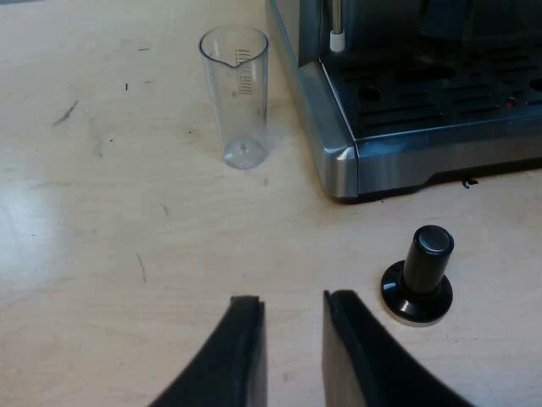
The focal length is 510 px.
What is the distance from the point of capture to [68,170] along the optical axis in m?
0.456

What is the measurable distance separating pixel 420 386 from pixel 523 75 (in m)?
0.442

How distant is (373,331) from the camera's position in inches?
3.71

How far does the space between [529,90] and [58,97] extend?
0.442m

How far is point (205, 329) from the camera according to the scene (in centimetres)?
35.6

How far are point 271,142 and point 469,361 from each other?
251 mm

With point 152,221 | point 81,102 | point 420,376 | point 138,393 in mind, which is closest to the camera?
point 420,376

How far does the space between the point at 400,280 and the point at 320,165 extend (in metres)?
0.116

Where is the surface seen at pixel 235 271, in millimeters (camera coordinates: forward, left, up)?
(386, 32, -42)

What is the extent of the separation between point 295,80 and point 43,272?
0.267 m

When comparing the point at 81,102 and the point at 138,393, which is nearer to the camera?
the point at 138,393

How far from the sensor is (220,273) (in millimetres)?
385

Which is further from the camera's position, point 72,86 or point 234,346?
point 72,86

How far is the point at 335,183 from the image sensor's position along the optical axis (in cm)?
40.7

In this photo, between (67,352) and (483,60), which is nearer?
(67,352)

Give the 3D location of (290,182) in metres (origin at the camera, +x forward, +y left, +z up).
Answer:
(0.444, -0.011, 0.029)

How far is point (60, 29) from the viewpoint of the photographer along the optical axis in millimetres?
604

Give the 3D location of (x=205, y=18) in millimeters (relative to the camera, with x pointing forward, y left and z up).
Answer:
(617, 86, 236)

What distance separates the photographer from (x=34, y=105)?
0.514 meters

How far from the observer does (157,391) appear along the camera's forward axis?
329mm

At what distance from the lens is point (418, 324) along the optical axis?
35.6 centimetres

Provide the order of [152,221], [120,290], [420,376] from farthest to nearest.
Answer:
[152,221]
[120,290]
[420,376]

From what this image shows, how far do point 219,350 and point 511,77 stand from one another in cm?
43.8
